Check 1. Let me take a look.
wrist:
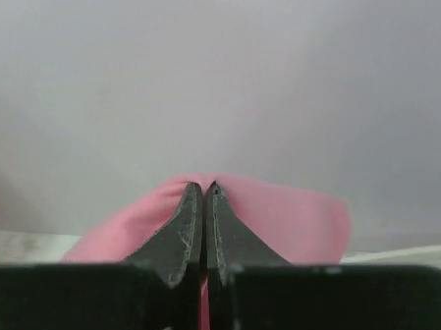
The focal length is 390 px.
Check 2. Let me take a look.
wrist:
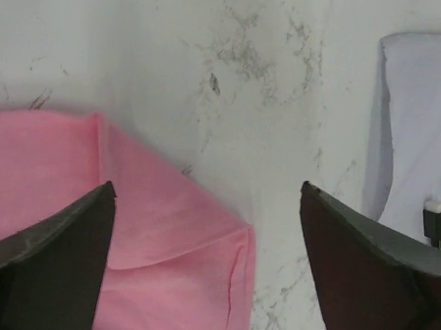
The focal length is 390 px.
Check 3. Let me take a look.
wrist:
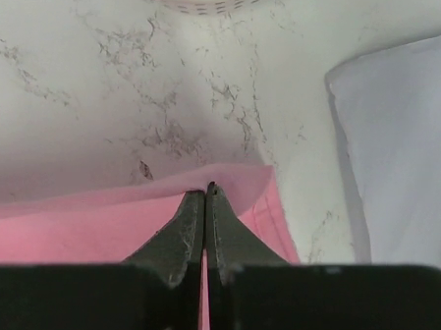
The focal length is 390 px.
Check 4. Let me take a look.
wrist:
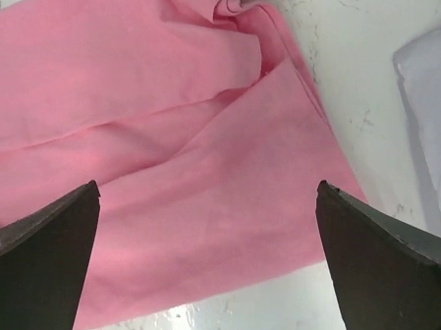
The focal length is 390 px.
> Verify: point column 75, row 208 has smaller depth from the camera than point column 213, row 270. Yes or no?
yes
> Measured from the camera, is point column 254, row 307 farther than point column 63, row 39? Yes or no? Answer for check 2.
yes
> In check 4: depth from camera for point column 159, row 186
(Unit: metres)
0.255
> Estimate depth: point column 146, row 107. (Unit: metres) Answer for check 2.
0.223
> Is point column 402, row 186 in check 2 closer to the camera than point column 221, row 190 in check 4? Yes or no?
no
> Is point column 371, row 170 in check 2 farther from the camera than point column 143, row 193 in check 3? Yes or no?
yes
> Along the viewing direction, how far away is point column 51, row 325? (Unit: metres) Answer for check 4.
0.107
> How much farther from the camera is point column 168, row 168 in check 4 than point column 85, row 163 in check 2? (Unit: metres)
0.040
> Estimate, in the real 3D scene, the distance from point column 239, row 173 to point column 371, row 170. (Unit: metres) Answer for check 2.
0.110
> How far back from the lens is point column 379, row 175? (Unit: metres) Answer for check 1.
0.521
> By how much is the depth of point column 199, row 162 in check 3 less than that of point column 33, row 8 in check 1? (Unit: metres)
0.149
